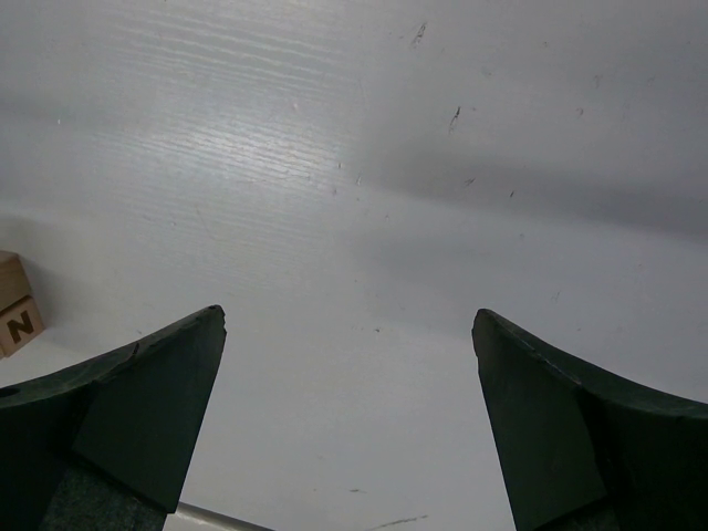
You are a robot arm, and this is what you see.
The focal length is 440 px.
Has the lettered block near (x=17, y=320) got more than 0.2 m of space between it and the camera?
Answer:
yes
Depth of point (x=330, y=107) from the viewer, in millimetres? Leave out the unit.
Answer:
193
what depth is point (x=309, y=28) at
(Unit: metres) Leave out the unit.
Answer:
0.179
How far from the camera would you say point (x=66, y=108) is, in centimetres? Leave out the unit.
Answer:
21.8
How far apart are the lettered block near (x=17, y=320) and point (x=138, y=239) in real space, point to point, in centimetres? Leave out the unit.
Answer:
11.6
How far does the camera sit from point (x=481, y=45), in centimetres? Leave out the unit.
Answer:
17.0
